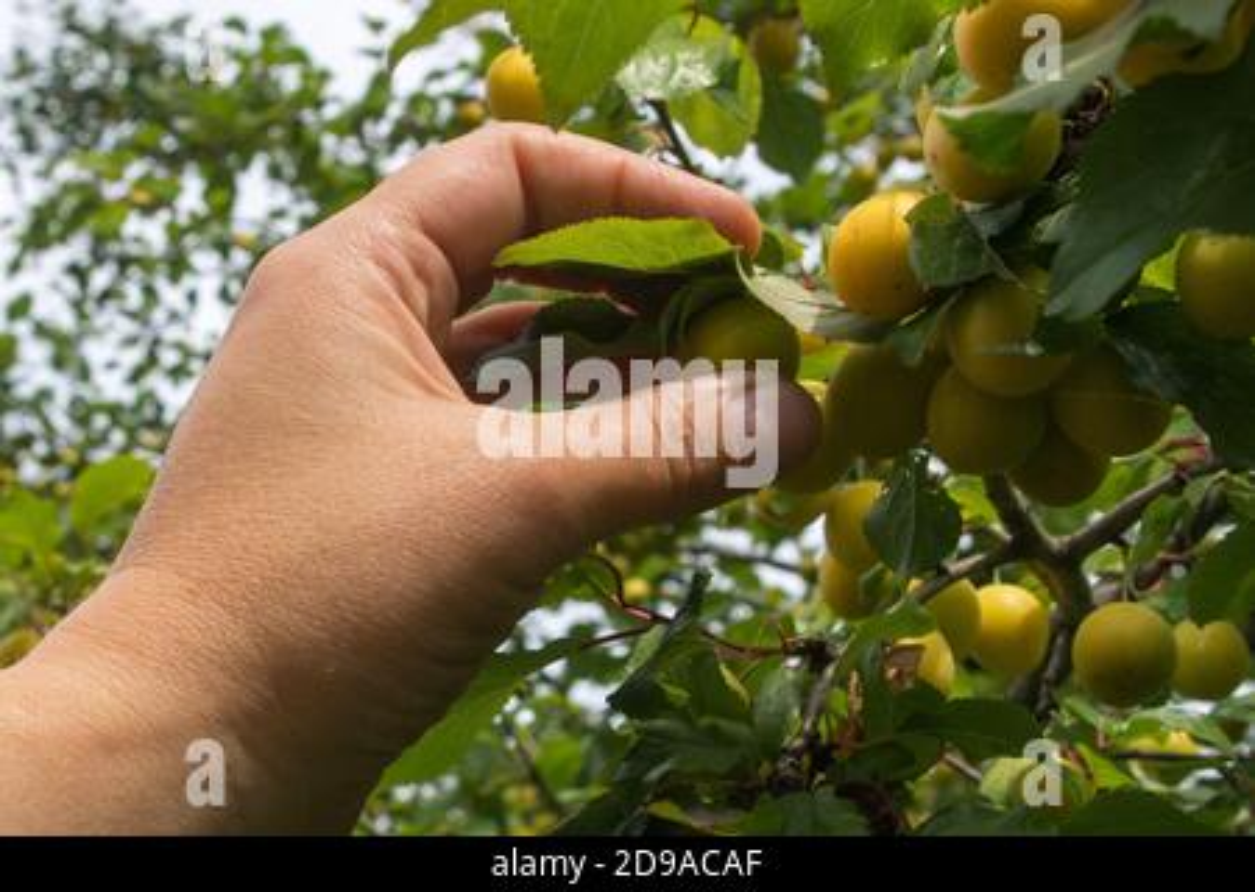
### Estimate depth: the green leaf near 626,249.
46.4 cm

